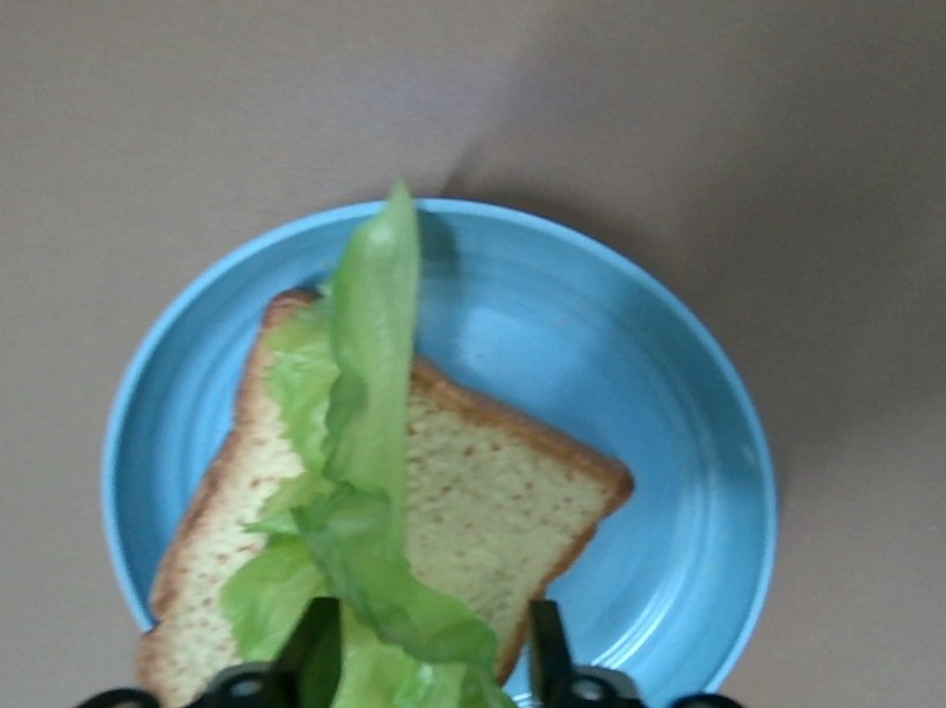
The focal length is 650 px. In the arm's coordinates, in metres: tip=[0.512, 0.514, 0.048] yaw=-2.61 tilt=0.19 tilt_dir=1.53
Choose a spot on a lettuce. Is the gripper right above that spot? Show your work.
Lettuce: at (418, 649)
Spot straight below the gripper: (437, 635)
Gap right in the picture ≈ 0.000 m
Gap up in the picture ≈ 0.013 m (measured parallel to the ground, though from here the point appears below the landing spot)
Picture right, in the arm's axes = (cos(yaw), sin(yaw)) = (cos(-2.61), sin(-2.61)) = (-0.862, -0.507)
Picture up, in the arm's axes = (-sin(yaw), cos(yaw)) = (0.507, -0.862)
Move = gap right * picture right + gap up * picture up = 0.000 * (-0.862, -0.507) + 0.013 * (0.507, -0.862) = (0.007, -0.011) m
New position = tip + move = (0.512, 0.514) + (0.007, -0.011) = (0.519, 0.503) m
Distance to move = sqrt(0.007^2 + (-0.011)^2) = 0.013 m
Lined up (within 0.02 m)? 0.013 < 0.02, so yes
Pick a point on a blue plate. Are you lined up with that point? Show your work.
Blue plate: at (539, 319)
Spot straight below the gripper: (437, 635)
Gap right in the picture ≈ 0.025 m
Gap up in the picture ≈ 0.074 m
Picture right, in the arm's axes = (cos(yaw), sin(yaw)) = (cos(-2.61), sin(-2.61)) = (-0.862, -0.507)
Picture up, in the arm's axes = (-sin(yaw), cos(yaw)) = (0.507, -0.862)
Move = gap right * picture right + gap up * picture up = 0.025 * (-0.862, -0.507) + 0.074 * (0.507, -0.862) = (0.016, -0.076) m
New position = tip + move = (0.512, 0.514) + (0.016, -0.076) = (0.528, 0.438) m
Distance to move = sqrt(0.016^2 + (-0.076)^2) = 0.078 m
Lined up (within 0.02 m)? 0.078 >= 0.02, so no
